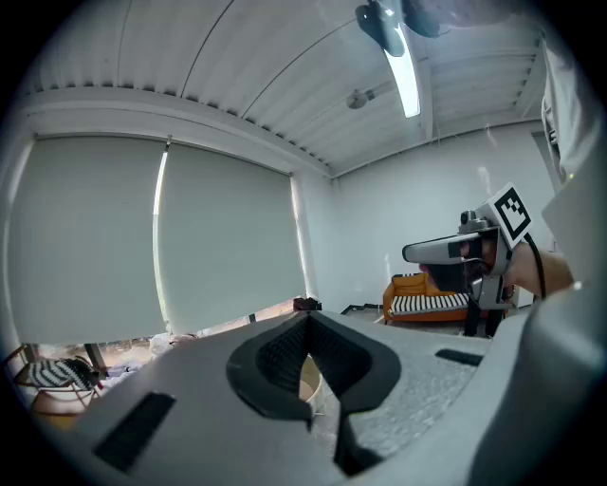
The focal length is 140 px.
Input: How far from the camera would you say point [316, 207] is?
Options: 3.6 ft | 7.7 ft
Output: 7.7 ft
Input: Camera-to-point [233, 204] range?
Options: 10.6 ft | 4.9 ft | 2.3 ft | 1.0 ft
Output: 4.9 ft
Input: Can you tell me whether point [254, 259] or point [219, 313] is closer to the camera?
Options: point [219, 313] | point [254, 259]
Output: point [219, 313]
Input: What's the z-distance of point [393, 271] from the camera?
Options: 76.9 ft | 35.4 ft | 7.5 ft | 16.3 ft
Output: 7.5 ft
Input: At what distance from the camera does point [338, 269] appear?
Options: 33.3 ft | 16.6 ft | 8.3 ft
Output: 8.3 ft
Input: How far from the camera would you say point [282, 264] is?
Options: 10.2 ft | 6.2 ft
Output: 6.2 ft
Input: Work out how far point [316, 207] is from point [254, 259].
Options: 4.3 ft | 31.0 ft | 16.1 ft | 8.3 ft
Output: 4.3 ft
Input: how far is point [282, 264] from point [219, 313] in real life
Options: 3.1 ft | 13.1 ft | 6.4 ft
Output: 3.1 ft
